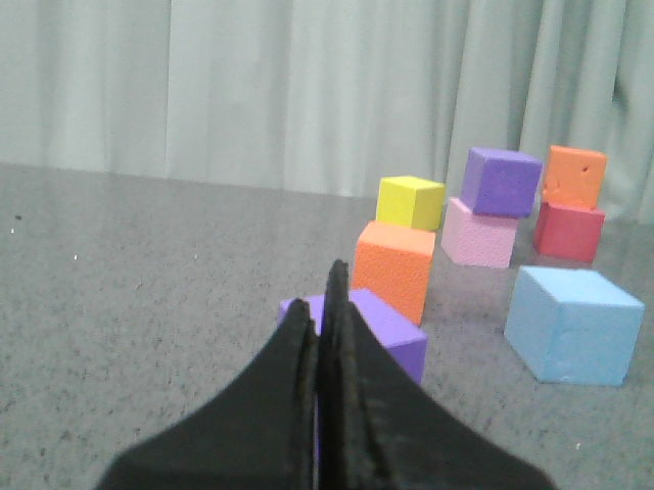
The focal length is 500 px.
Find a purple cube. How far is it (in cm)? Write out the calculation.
Pixel: (501, 179)
Opposite edges: (464, 176), (536, 190)
Size in the image = √((536 - 464)² + (190 - 176)²) = 73 px
Actual size ≈ 7.6 cm
Distance = focal length × actual size / size in the image = 500 × 7.6 / 73 = 52.1 cm
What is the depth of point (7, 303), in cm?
36.6
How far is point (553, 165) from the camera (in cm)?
59.6
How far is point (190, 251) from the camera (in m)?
0.499
